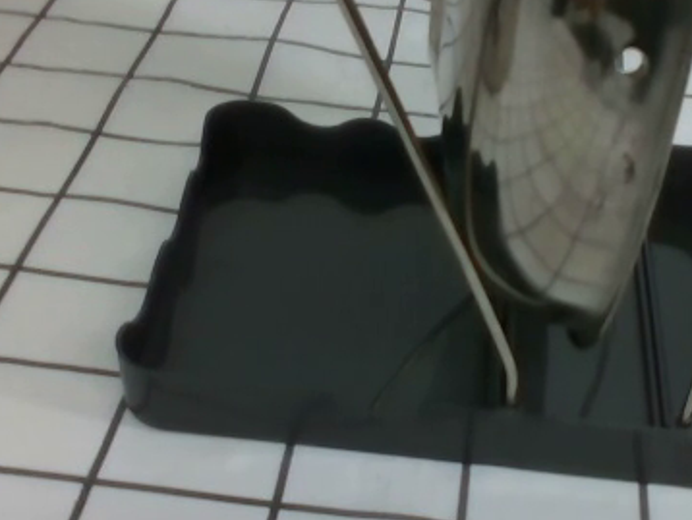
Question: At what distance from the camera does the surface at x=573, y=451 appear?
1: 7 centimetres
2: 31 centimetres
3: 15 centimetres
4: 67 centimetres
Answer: 2

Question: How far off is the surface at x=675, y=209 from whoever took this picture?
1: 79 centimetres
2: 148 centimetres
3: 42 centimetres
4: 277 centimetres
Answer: 3

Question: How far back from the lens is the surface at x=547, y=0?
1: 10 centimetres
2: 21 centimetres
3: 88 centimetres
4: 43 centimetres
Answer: 2

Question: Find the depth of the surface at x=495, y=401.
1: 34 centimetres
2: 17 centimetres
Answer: 1

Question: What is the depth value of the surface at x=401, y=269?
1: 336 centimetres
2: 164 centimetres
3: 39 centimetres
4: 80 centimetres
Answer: 3

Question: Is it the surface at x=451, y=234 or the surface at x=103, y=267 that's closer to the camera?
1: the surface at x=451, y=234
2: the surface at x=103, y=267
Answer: 1

